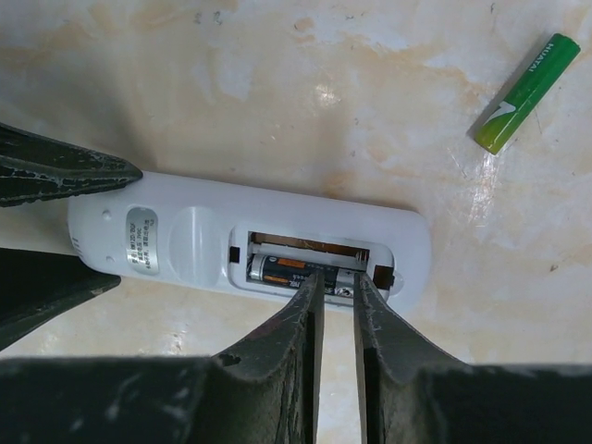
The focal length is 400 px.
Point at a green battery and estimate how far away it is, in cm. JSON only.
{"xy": [560, 51], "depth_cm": 12.9}
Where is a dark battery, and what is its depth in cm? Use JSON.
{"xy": [281, 272], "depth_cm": 15.3}
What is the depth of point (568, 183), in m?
0.154
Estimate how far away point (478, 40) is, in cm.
13.8
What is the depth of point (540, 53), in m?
0.138
